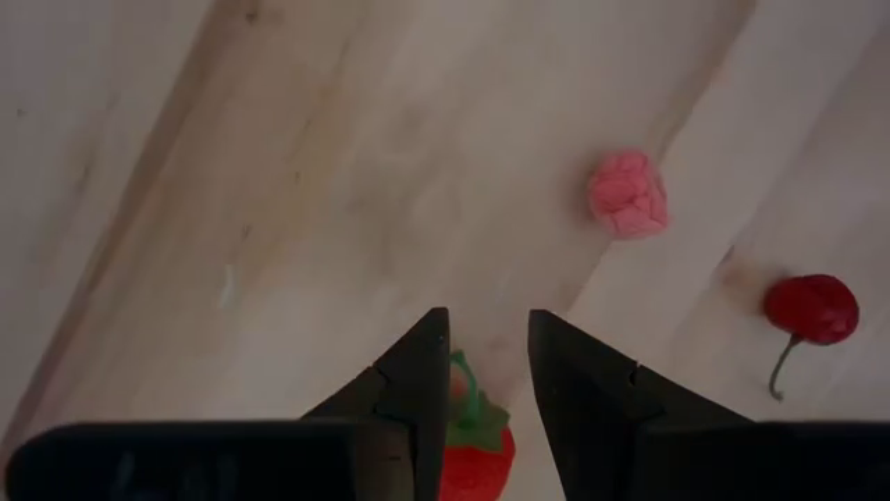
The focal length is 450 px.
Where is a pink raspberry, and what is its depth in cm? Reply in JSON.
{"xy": [627, 194], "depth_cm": 14.4}
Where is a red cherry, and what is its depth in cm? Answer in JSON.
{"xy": [811, 309], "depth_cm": 16.9}
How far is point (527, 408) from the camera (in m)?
0.180
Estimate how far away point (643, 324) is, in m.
0.183
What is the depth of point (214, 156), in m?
0.130
